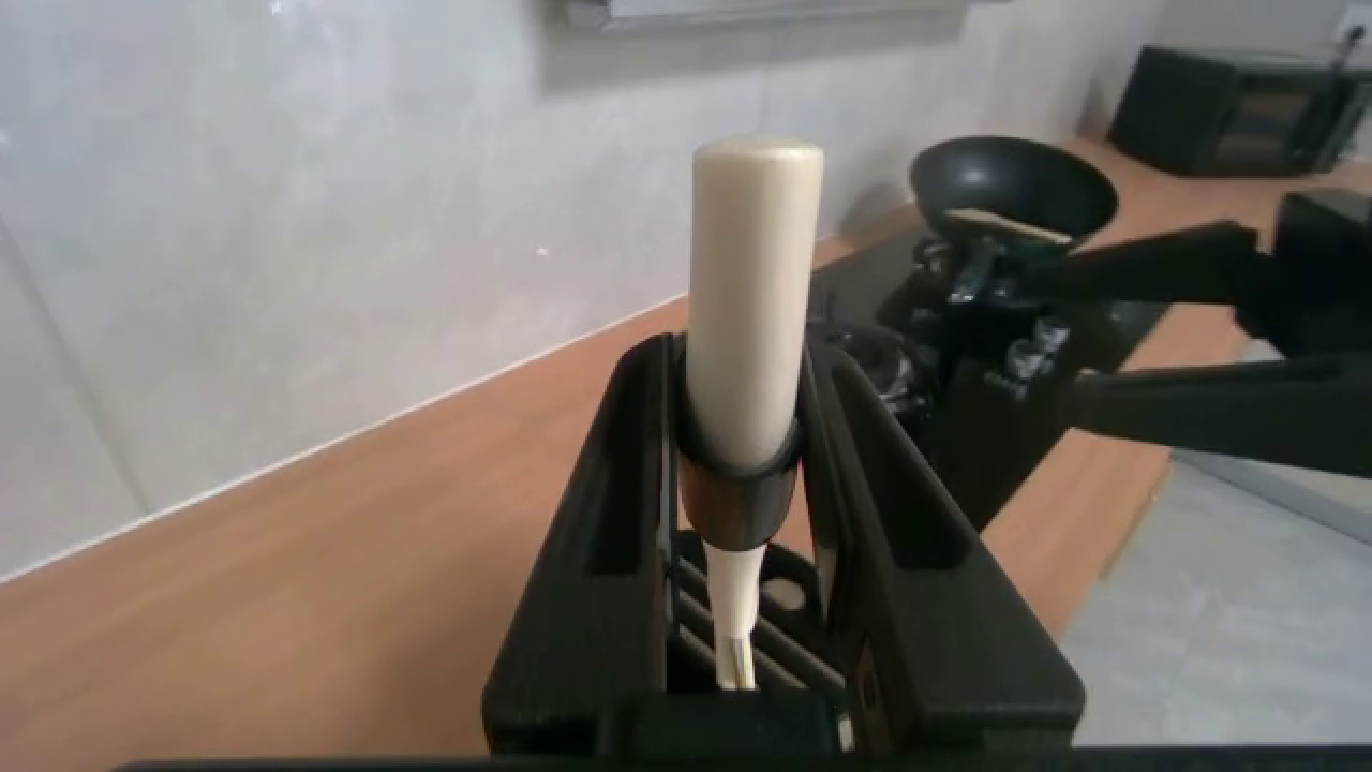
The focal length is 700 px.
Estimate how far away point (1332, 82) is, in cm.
137.7
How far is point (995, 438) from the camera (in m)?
0.666
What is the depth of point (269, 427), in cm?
66.5
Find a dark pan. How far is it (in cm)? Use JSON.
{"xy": [1012, 189], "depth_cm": 106.0}
